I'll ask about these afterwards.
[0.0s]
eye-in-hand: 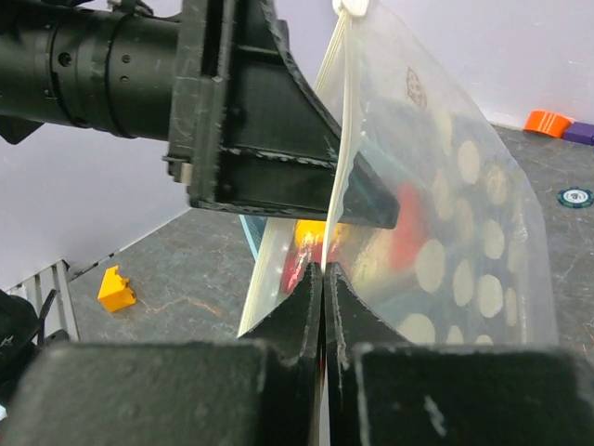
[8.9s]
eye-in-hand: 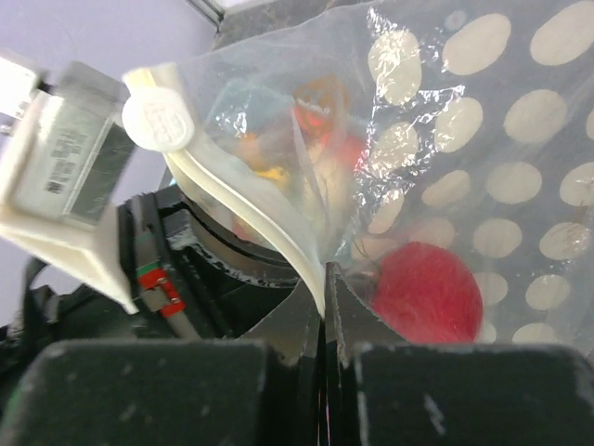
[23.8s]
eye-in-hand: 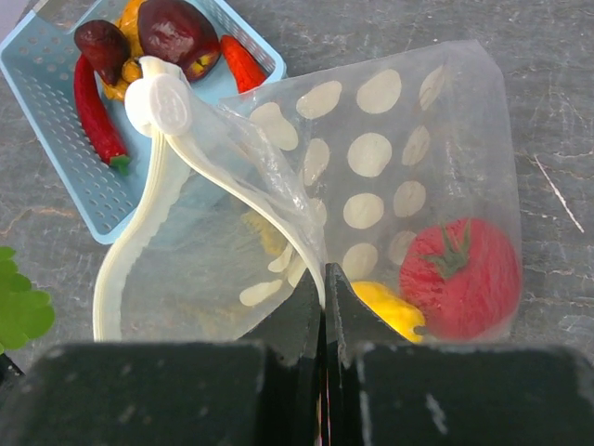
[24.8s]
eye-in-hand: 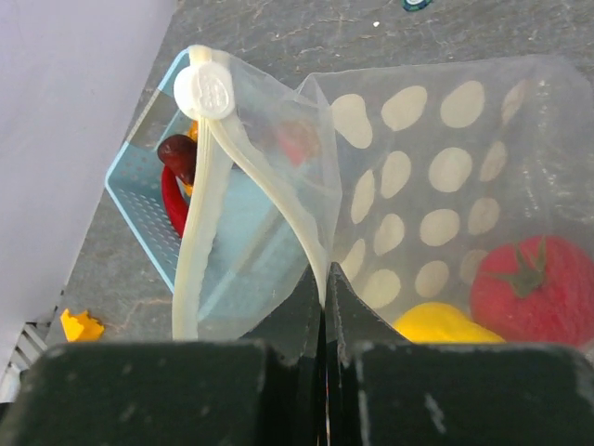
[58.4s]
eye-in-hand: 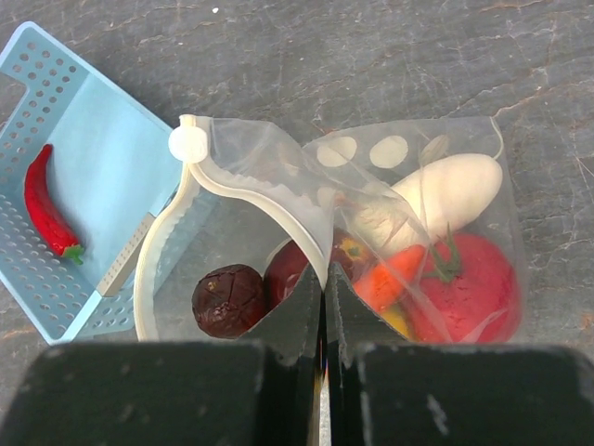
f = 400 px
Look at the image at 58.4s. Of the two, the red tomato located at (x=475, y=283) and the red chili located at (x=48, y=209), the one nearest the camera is the red tomato.
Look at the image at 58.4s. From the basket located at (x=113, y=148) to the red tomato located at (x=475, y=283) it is 0.418 metres.
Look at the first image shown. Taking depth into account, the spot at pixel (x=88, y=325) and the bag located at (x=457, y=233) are 0.549 metres apart.
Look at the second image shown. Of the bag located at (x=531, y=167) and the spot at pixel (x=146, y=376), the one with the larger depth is the bag located at (x=531, y=167).
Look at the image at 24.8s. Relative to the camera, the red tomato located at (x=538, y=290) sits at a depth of 0.283 metres.
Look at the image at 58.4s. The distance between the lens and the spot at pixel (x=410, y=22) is 0.362 metres.
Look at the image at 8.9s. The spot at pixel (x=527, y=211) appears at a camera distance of 0.339 metres.
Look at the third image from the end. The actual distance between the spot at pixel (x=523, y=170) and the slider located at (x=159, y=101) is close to 0.287 metres.
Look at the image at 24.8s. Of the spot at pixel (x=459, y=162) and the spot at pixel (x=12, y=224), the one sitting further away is the spot at pixel (x=12, y=224).
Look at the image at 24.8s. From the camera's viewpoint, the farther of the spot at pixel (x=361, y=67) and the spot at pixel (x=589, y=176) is the spot at pixel (x=361, y=67).
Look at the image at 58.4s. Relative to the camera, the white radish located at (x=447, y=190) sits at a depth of 0.261 metres.
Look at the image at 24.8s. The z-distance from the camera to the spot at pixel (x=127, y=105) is 0.801 metres.
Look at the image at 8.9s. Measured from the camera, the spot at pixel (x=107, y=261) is 0.132 metres away.
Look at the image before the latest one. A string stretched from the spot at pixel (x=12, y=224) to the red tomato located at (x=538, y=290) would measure 0.784 metres.
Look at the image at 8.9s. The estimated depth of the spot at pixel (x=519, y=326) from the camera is 0.316 metres.
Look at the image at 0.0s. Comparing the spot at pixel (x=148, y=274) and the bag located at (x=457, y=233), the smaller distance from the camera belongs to the bag located at (x=457, y=233).
